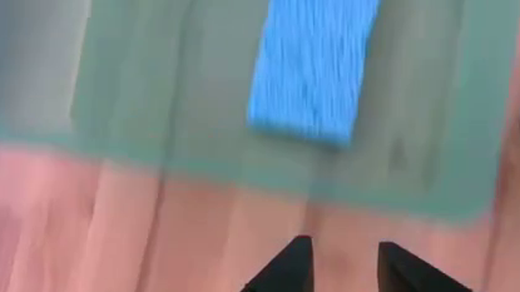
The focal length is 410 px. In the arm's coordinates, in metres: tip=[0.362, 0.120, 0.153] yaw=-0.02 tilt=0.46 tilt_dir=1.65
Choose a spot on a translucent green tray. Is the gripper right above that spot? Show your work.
Translucent green tray: pixel (95, 95)
Spot straight below the gripper: (340, 242)
Error right in the picture ≈ -0.149 m
Error up in the picture ≈ 0.088 m
Picture right, in the arm's axes = (cos(yaw), sin(yaw)) = (cos(-0.02), sin(-0.02)) = (1.000, -0.020)
Picture up, in the arm's axes = (-sin(yaw), cos(yaw)) = (0.020, 1.000)
Move = error right × picture right + error up × picture up = -0.149 × (1.000, -0.020) + 0.088 × (0.020, 1.000) = (-0.147, 0.091) m
Goal = tip + move = (0.362, 0.120) + (-0.147, 0.091) = (0.215, 0.211) m
Length of the move = √((-0.147)² + 0.091²) = 0.173 m
Lined up (within 0.02 m)? 0.173 ≥ 0.02, so no
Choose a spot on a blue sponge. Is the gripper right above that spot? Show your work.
Blue sponge: pixel (317, 49)
Spot straight below the gripper: (340, 242)
Error right in the picture ≈ -0.012 m
Error up in the picture ≈ 0.109 m
Picture right, in the arm's axes = (cos(yaw), sin(yaw)) = (cos(-0.02), sin(-0.02)) = (1.000, -0.020)
Picture up, in the arm's axes = (-sin(yaw), cos(yaw)) = (0.020, 1.000)
Move = error right × picture right + error up × picture up = -0.012 × (1.000, -0.020) + 0.109 × (0.020, 1.000) = (-0.010, 0.109) m
Goal = tip + move = (0.362, 0.120) + (-0.010, 0.109) = (0.352, 0.229) m
Length of the move = √((-0.010)² + 0.109²) = 0.109 m
Lined up (within 0.02 m)? 0.109 ≥ 0.02, so no
